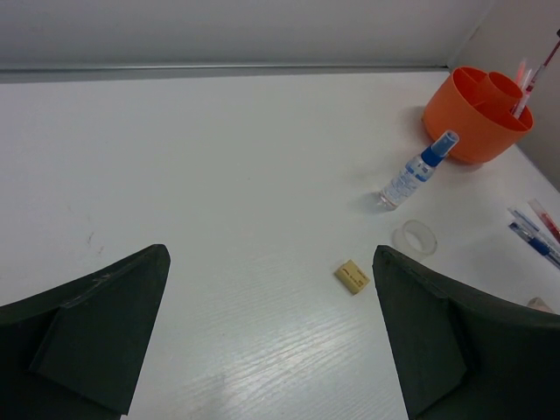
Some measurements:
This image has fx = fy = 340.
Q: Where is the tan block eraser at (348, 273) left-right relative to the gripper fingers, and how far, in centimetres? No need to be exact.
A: 8 cm right
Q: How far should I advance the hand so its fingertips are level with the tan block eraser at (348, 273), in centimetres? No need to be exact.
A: ~10 cm
